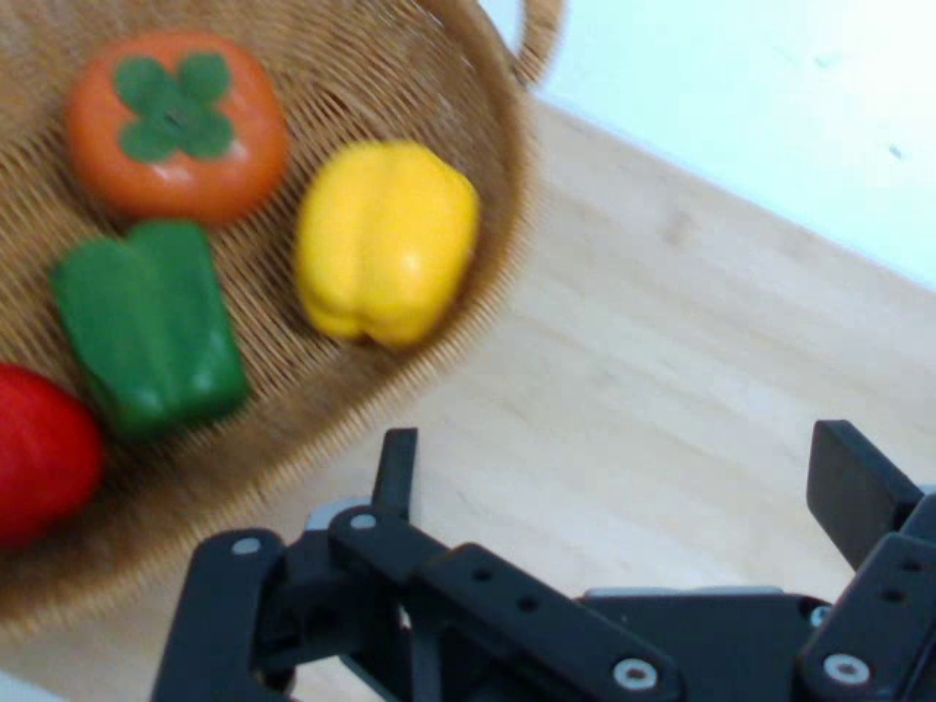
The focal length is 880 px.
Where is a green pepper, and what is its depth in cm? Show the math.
Position in the image: (141, 306)
Edges: (123, 241), (177, 425)
Size in the image = sqrt((177 - 123)^2 + (425 - 241)^2) = 192 px
Physical size: about 7.4 cm
Distance = focal length * physical size / size in the image = 880 * 7.4 / 192 = 33.9 cm
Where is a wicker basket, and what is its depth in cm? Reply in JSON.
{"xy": [382, 69], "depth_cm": 43.8}
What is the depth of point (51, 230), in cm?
40.0
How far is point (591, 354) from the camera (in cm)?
43.0
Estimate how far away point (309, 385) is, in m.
0.397
